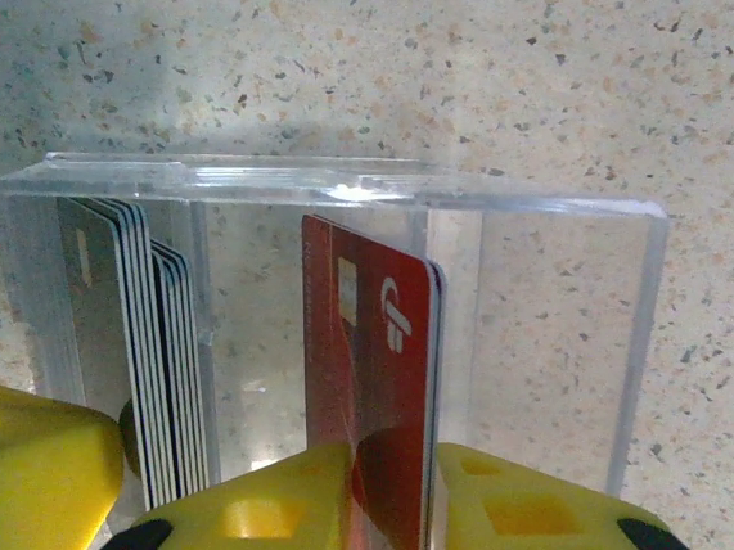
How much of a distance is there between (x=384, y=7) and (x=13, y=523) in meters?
0.119

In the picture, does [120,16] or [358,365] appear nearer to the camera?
[358,365]

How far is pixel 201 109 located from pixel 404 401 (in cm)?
8.8

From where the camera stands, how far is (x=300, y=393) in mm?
140

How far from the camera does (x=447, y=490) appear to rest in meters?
0.071

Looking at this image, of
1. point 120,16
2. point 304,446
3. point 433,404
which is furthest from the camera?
point 304,446

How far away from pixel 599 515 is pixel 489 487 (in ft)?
0.048

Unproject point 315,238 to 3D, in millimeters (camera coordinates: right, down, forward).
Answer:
(-11, -8, 110)

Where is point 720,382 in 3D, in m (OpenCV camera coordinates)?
(0.107, 0.033, 0.148)

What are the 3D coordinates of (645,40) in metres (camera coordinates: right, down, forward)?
(0.069, -0.058, 0.122)

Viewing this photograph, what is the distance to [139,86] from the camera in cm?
11.9

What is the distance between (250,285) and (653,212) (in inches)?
4.31

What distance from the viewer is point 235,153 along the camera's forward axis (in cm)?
12.4

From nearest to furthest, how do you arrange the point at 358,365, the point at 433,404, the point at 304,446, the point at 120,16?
the point at 433,404 → the point at 358,365 → the point at 120,16 → the point at 304,446

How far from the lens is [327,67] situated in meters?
0.120

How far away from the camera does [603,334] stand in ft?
0.464

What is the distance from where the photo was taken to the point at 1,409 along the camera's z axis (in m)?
0.081

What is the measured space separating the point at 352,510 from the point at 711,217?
0.121 meters

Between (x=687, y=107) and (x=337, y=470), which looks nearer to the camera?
(x=337, y=470)

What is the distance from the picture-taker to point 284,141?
0.407 ft

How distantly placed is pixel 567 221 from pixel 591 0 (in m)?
0.054

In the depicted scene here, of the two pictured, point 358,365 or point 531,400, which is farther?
point 531,400

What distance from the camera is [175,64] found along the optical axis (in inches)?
4.66
